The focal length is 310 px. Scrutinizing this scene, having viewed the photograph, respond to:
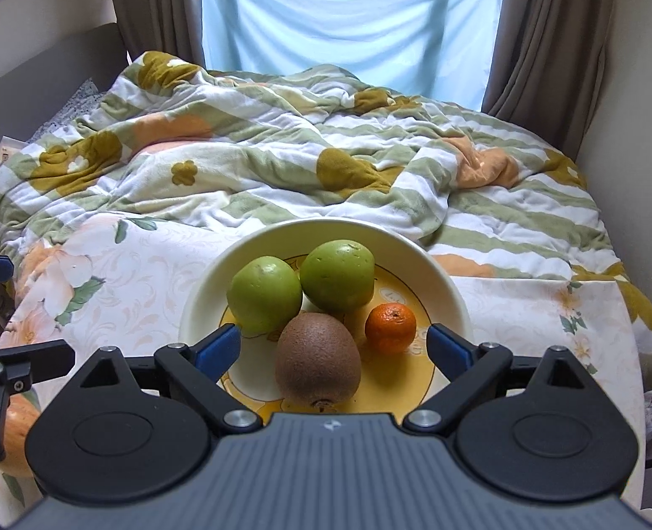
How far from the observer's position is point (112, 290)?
0.244 m

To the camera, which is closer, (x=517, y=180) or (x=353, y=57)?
(x=517, y=180)

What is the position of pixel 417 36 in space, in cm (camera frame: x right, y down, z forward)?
(37.2, -92.7, 99.0)

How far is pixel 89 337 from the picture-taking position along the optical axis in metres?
0.212

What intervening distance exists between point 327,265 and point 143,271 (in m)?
0.181

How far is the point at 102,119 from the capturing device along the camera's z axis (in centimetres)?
73.4

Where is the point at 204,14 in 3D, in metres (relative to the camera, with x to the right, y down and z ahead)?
(-0.551, -1.108, 0.981)

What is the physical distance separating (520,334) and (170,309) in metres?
0.295

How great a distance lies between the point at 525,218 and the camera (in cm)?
59.6

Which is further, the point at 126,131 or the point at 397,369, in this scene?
the point at 126,131

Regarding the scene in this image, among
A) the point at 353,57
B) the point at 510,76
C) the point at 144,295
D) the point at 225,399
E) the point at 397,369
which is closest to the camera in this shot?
the point at 225,399

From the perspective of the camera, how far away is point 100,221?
30.3 cm

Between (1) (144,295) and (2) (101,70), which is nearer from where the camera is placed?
(1) (144,295)

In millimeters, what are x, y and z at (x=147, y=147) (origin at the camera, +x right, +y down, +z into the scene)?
(-476, -305, 691)

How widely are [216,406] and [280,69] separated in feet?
4.880

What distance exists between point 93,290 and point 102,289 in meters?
0.012

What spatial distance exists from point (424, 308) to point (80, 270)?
1.102 ft

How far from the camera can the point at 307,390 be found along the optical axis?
16.8cm

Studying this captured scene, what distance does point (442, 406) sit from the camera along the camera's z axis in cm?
6.2

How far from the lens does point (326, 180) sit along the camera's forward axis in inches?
23.93

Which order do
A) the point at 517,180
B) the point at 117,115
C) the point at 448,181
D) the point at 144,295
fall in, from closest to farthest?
the point at 144,295, the point at 448,181, the point at 517,180, the point at 117,115

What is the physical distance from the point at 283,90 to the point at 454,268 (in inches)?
28.52

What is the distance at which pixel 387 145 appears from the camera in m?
0.740
